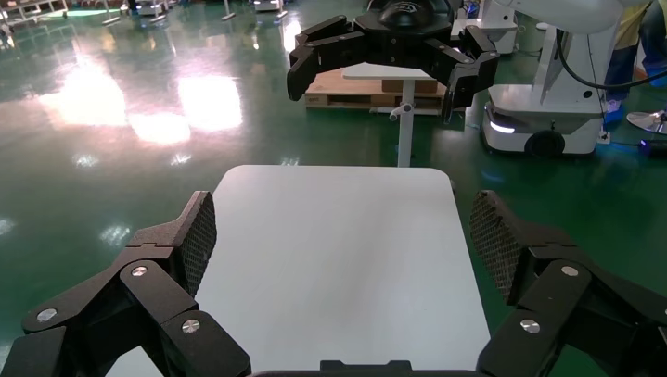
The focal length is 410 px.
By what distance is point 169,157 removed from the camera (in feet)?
7.975

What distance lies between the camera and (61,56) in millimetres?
4101

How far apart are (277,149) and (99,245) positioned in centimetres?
117.6

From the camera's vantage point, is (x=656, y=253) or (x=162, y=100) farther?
(x=162, y=100)

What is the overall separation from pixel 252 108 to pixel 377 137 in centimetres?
101.5

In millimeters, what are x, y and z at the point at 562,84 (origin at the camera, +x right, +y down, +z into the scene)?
(937, -427, 1690)

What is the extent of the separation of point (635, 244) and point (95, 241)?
88.08 inches

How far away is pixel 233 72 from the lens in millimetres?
3756

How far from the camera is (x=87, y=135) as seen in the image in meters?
2.639

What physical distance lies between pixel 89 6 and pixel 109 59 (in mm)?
3521

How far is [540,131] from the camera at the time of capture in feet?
6.327

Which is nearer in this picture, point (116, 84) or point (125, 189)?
point (125, 189)

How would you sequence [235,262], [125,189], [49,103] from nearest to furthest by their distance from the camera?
[235,262] < [125,189] < [49,103]

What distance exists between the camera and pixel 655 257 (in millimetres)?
1488

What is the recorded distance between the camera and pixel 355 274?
706 mm

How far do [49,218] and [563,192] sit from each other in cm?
242.6

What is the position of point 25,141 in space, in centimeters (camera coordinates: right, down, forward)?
(-205.5, -31.5, 255.3)

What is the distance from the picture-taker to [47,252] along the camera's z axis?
1.728 metres

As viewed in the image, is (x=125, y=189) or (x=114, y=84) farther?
(x=114, y=84)

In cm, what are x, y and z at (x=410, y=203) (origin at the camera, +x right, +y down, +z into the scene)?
(16.6, 3.2, 89.2)

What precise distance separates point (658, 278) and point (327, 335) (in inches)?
52.85

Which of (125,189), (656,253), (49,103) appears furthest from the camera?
(49,103)

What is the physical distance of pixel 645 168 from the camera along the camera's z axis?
6.692 feet
